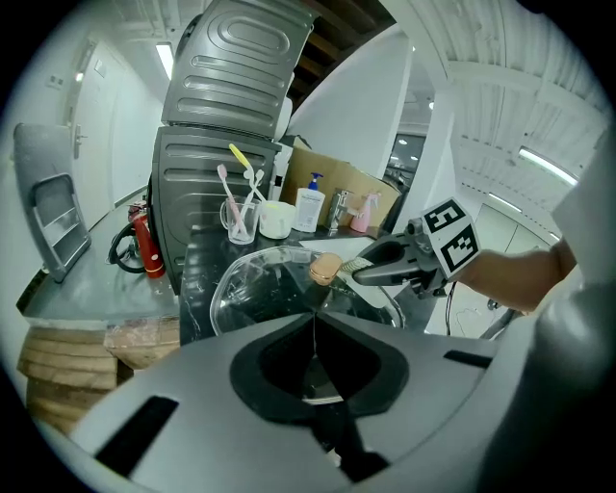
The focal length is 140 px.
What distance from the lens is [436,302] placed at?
293mm

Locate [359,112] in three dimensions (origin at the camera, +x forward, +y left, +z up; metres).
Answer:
(1.037, -0.467, 1.220)

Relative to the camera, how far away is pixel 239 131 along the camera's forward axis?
0.466 m

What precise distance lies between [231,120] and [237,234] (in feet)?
1.593

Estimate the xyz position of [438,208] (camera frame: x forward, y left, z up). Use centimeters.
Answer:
(17.3, -19.4, 5.2)

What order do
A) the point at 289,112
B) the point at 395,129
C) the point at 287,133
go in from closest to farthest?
the point at 289,112
the point at 395,129
the point at 287,133

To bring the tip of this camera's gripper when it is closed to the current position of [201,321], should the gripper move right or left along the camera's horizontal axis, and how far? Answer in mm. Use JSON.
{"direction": "left", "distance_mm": 142}

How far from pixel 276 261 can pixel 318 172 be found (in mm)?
557

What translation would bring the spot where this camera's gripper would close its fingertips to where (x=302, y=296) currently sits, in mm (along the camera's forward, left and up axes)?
(122, 19, -34)

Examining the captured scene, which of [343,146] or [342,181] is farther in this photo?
[343,146]

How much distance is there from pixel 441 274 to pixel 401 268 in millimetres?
59

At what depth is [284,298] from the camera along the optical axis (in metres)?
0.219

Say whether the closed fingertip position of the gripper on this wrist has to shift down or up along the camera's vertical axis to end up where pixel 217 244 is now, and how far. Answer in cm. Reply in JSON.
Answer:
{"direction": "up", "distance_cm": 5.1}

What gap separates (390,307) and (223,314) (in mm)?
279

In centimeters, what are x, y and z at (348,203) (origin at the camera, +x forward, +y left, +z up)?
(61.6, -17.5, 17.5)

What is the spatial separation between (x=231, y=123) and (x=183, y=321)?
2.154 ft

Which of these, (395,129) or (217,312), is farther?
(395,129)

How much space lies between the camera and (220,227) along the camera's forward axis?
37.2 centimetres

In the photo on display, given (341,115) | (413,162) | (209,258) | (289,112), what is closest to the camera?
(209,258)

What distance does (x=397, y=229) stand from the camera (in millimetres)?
1689

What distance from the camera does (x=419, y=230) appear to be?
0.630 ft

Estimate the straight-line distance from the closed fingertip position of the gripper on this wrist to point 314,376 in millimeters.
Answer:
87

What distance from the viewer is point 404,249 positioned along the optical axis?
0.682 ft

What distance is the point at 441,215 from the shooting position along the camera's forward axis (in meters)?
0.161

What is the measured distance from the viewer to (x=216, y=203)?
56.3cm

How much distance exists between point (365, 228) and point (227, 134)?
29.53 inches

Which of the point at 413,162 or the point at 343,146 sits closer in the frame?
the point at 343,146
